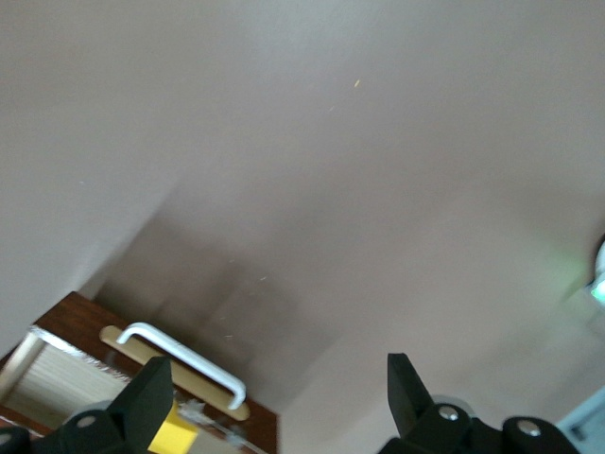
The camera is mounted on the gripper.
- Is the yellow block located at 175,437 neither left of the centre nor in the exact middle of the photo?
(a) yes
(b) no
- (b)
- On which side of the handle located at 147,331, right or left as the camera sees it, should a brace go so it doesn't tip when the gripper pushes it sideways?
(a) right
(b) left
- (b)
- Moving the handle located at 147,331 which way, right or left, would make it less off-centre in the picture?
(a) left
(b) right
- (b)
